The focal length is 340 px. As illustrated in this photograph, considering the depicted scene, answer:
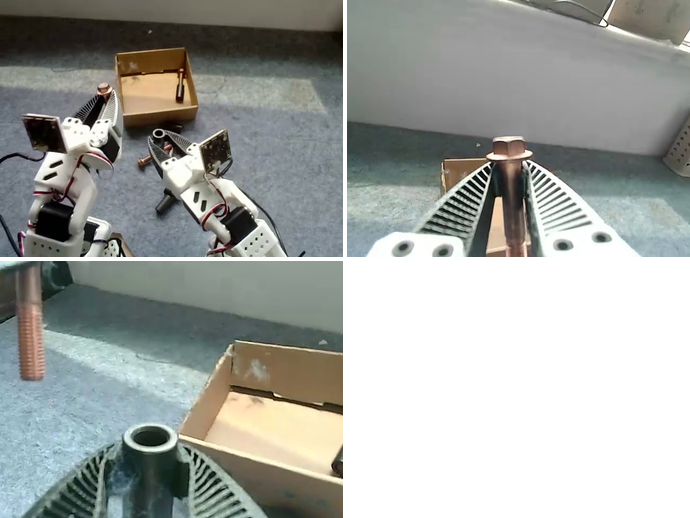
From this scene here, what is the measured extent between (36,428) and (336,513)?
1.019ft

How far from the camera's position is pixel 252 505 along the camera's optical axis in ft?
0.30

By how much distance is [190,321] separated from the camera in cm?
54.2

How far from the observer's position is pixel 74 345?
21.12 inches

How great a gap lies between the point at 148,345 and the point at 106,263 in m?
0.27

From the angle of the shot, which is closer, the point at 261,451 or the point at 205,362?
the point at 261,451

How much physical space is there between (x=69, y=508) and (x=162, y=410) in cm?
29.2

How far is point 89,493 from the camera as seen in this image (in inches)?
3.84

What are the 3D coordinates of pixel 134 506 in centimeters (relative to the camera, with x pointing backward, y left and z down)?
(-11.4, 1.2, 4.0)

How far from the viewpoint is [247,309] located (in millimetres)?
521

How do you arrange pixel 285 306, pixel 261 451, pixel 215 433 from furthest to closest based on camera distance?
pixel 285 306, pixel 215 433, pixel 261 451

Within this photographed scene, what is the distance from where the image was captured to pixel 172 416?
37.2cm

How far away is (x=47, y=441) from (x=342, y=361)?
313mm

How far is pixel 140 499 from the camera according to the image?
4.43 inches

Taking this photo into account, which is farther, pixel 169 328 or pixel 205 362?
pixel 169 328

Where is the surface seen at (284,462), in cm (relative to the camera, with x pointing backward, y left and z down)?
(-30.0, -10.0, 6.4)

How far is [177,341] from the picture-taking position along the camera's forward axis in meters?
0.50

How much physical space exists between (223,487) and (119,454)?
0.118 ft

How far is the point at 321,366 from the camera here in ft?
1.09

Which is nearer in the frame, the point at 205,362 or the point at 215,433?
the point at 215,433

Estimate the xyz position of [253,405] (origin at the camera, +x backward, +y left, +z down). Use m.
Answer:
(-0.363, -0.088, 0.017)

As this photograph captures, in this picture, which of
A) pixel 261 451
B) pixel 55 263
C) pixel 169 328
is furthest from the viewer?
pixel 55 263

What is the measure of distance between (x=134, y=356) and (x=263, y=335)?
7.27 inches
